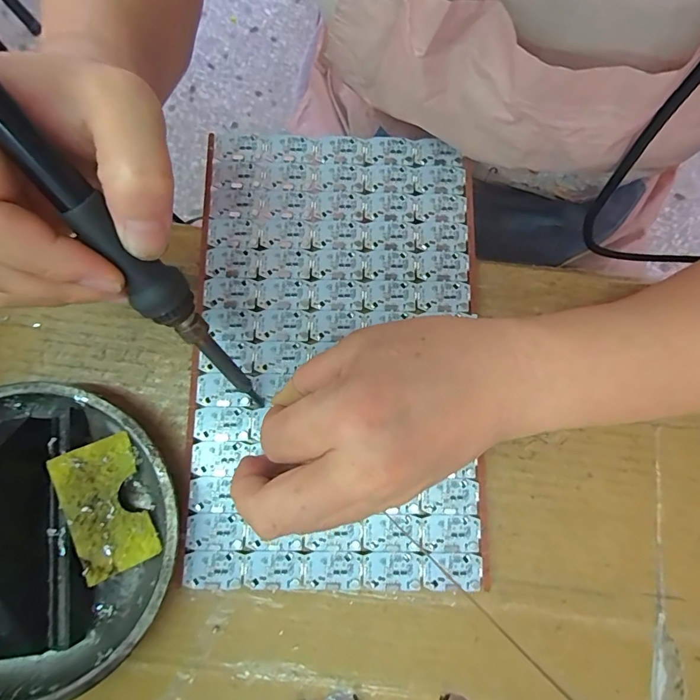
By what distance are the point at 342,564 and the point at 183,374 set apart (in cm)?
13.1

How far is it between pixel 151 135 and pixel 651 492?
0.939 ft

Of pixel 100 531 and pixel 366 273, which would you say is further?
pixel 366 273

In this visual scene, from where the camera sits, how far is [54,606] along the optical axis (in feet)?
0.65

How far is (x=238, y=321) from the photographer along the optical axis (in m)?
0.24

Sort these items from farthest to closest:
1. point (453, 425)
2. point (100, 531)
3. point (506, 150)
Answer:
point (506, 150)
point (100, 531)
point (453, 425)

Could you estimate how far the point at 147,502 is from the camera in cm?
22.3

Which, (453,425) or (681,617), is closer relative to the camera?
(453,425)

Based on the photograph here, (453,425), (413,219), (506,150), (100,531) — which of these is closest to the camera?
(453,425)

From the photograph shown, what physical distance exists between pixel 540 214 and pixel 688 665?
293 mm

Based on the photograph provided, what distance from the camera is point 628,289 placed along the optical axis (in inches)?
10.14

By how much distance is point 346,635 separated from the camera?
0.726 ft

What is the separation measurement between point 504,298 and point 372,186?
102mm

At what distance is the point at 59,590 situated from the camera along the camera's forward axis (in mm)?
200

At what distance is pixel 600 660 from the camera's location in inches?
8.72

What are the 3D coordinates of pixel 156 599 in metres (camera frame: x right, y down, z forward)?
(-0.089, 0.114, 0.200)

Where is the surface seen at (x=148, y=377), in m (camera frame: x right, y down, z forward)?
(-0.112, 0.015, 0.243)

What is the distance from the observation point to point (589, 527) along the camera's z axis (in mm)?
230

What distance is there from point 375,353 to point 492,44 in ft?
0.47

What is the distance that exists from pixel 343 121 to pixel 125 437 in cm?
32.7

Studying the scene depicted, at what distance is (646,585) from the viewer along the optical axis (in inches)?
8.90

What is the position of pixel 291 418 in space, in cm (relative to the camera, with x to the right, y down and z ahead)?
(-2.3, 2.7, 17.0)
